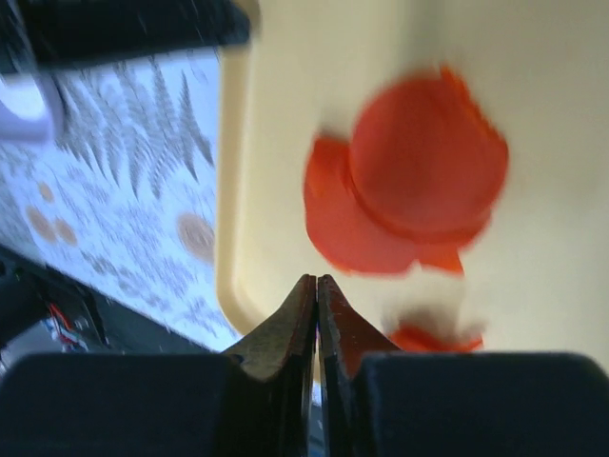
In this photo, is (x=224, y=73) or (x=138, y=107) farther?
(x=138, y=107)

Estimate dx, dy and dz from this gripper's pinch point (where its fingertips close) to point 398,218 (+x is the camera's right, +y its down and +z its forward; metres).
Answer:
(0.036, -0.024, 0.026)

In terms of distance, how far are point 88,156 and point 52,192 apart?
8.3cm

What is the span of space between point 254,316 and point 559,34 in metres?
0.221

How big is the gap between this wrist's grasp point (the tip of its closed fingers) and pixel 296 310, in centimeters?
4.4

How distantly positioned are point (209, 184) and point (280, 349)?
174mm

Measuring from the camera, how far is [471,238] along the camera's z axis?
0.164 meters

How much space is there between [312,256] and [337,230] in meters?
0.032

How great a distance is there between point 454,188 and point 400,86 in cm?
4.4

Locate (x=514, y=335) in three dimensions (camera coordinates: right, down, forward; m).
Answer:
(0.094, 0.048, 0.179)

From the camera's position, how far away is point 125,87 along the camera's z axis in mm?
236

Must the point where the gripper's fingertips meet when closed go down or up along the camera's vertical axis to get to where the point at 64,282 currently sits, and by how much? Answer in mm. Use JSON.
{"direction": "down", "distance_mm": 34}

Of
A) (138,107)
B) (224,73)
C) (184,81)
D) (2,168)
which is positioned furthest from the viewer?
(2,168)

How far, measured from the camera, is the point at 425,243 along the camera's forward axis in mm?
175

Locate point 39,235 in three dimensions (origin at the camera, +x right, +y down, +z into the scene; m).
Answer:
(-0.258, 0.007, 0.406)

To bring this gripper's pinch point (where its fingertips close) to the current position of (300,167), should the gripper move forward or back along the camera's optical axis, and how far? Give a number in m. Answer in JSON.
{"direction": "forward", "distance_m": 0.048}

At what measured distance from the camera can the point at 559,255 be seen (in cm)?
15.2

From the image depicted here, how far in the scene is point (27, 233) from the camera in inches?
16.54

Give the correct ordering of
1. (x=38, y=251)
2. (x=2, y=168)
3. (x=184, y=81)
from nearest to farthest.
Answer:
(x=184, y=81), (x=2, y=168), (x=38, y=251)

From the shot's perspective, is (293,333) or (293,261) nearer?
(293,333)

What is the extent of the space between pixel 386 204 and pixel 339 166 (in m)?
0.026

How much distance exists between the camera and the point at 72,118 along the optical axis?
0.280 meters

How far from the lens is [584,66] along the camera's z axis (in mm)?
121

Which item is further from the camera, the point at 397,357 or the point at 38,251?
the point at 38,251

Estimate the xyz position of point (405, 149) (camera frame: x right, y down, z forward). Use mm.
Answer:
(40, -31, 161)

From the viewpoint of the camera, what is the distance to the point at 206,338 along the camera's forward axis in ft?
1.086

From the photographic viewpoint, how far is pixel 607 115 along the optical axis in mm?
124
